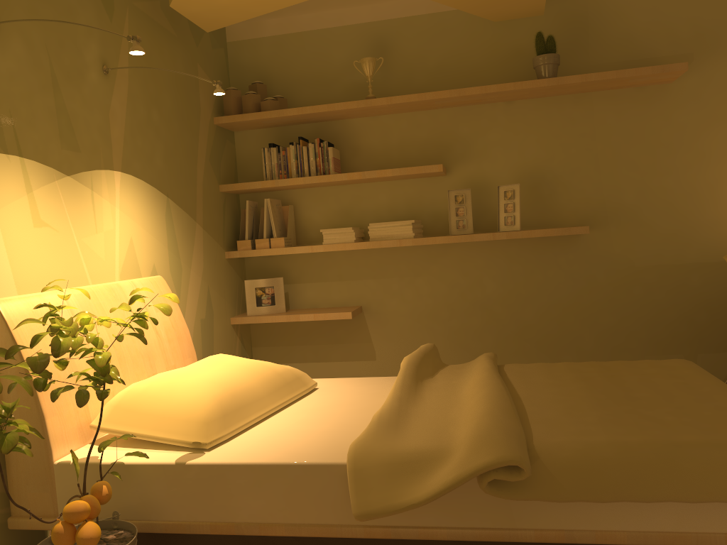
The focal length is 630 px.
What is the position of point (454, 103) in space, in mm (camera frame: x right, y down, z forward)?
(526, -977, 3633)

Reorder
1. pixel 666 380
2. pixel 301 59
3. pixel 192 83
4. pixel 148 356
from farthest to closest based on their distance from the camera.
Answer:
pixel 301 59
pixel 192 83
pixel 148 356
pixel 666 380

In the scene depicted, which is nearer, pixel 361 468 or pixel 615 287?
pixel 361 468

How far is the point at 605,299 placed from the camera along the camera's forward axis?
3.66 meters

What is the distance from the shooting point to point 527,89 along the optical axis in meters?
3.40

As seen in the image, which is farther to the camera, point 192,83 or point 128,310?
point 192,83

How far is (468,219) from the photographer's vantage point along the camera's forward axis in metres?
3.62

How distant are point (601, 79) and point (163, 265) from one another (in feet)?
8.00

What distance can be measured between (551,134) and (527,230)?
650mm

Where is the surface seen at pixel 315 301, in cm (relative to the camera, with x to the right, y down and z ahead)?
(-30, 18, 400)

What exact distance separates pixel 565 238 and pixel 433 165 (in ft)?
2.96

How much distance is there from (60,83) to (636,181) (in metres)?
2.96

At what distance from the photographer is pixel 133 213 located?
111 inches

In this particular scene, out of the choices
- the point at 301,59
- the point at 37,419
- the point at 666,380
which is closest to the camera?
the point at 37,419

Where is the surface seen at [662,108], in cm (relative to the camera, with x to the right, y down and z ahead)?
(167, -92, 353)

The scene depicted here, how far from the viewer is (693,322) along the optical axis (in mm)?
3574

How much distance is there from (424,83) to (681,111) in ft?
4.76

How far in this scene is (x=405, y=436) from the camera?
1808 millimetres

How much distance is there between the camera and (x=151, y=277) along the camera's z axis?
2847 mm

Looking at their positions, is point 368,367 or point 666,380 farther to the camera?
point 368,367

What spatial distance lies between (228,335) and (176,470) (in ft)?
6.40

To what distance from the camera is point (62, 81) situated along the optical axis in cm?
241

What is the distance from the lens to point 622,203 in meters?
3.61
